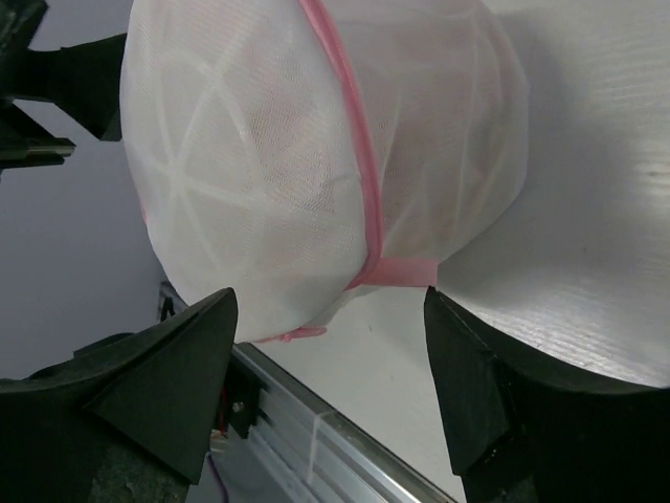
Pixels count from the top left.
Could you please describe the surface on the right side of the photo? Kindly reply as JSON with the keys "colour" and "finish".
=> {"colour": "white or light grey", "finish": "smooth and slightly shiny"}
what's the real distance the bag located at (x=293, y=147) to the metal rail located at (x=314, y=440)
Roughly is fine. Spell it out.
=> Three hundred one millimetres.
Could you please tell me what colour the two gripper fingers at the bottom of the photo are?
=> The two gripper fingers are black.
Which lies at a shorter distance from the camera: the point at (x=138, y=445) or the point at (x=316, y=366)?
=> The point at (x=138, y=445).
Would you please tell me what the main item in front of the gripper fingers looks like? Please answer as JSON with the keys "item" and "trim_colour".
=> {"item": "white mesh fabric bag", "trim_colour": "pink"}
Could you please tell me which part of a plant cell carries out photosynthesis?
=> The chloroplast
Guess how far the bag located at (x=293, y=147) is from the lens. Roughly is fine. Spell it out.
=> One hundred twenty-four millimetres.
